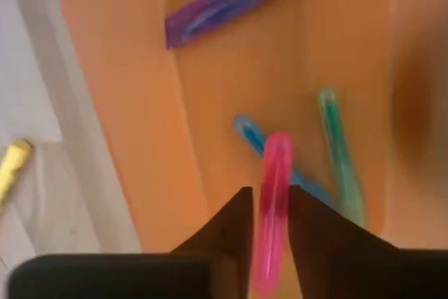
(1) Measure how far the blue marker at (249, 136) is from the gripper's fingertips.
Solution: about 1.9 in
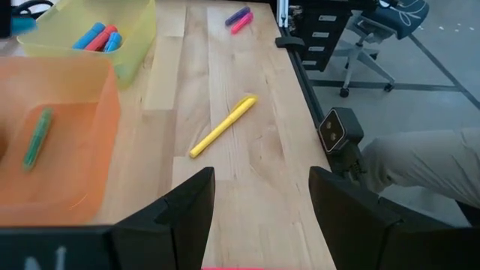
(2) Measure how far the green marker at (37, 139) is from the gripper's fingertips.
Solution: about 11.9 in
